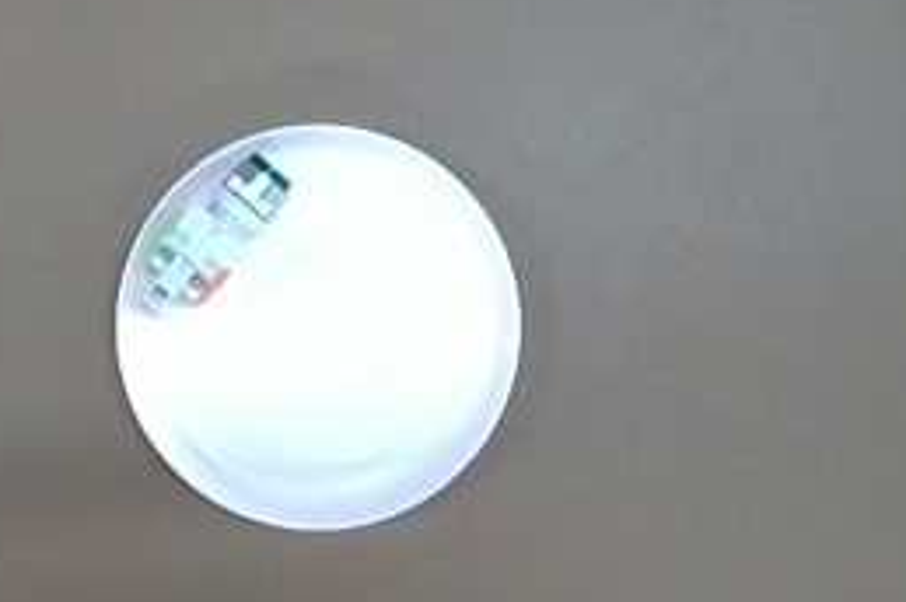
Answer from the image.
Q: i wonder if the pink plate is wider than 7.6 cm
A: yep
